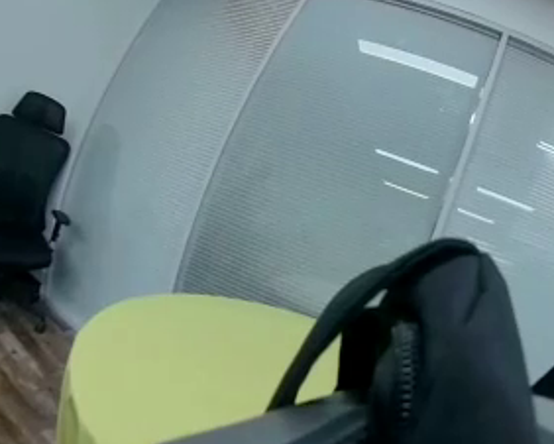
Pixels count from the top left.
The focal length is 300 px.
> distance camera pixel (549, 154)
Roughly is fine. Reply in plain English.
The estimated depth of pixel (549, 154) from the camera is 95 centimetres.
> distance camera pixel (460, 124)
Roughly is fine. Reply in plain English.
The estimated depth of pixel (460, 124) from the camera is 112 centimetres.
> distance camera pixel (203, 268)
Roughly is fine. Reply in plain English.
The estimated depth of pixel (203, 268) from the camera is 149 centimetres.
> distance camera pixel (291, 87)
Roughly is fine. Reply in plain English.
The estimated depth of pixel (291, 87) from the camera is 145 centimetres.
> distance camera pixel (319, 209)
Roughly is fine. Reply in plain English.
The estimated depth of pixel (319, 209) from the camera is 132 centimetres.
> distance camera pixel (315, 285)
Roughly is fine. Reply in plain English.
The estimated depth of pixel (315, 285) from the camera is 128 centimetres.
